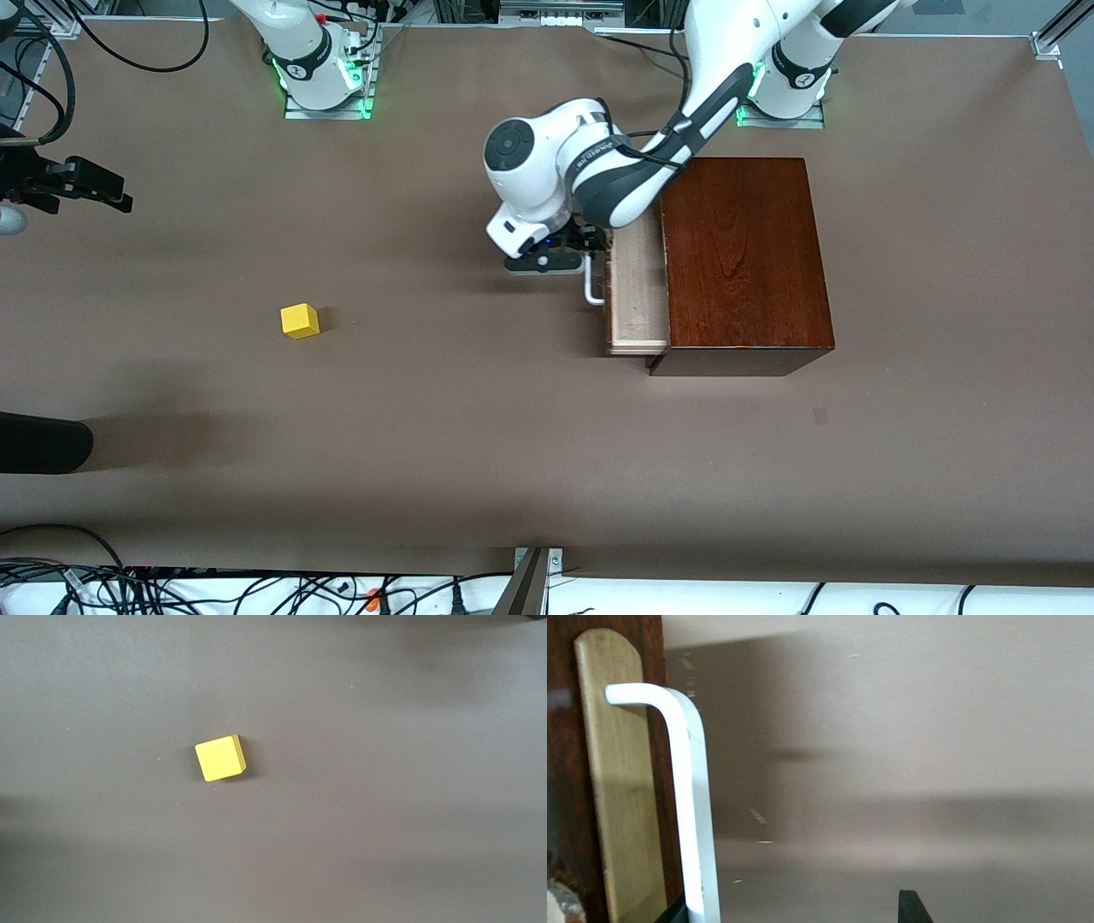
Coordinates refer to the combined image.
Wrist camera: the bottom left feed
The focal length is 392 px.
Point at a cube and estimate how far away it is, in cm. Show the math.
Location: (221, 758)
Opposite edges: (216, 740), (227, 777)
Apparent span = √((227 - 216)² + (777 - 740)²) = 39 px
True span ≈ 4.9 cm
Distance = focal length · true span / apparent span = 392 · 4.9 / 39 = 49.3 cm
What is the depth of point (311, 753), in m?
0.540
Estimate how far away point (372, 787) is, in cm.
54.8
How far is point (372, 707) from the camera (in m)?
0.524
